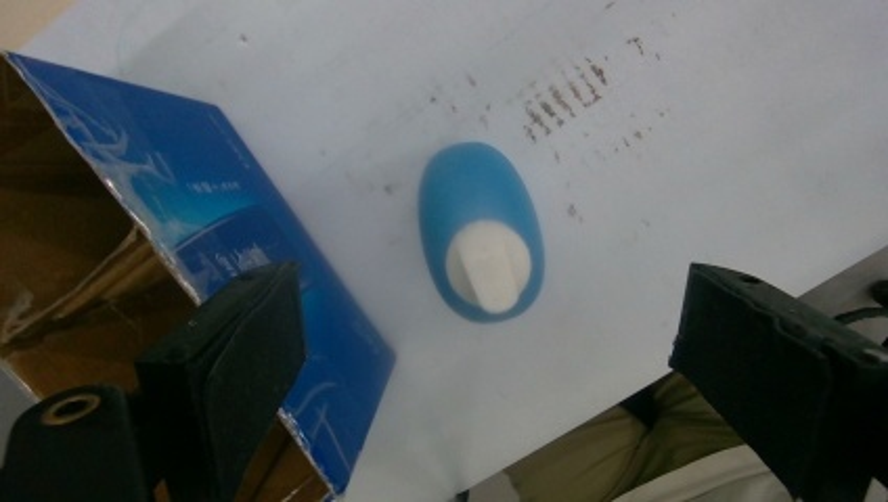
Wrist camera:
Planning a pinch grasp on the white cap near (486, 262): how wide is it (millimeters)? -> Approximately 34 millimeters
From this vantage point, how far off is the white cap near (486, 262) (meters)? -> Approximately 0.168 meters
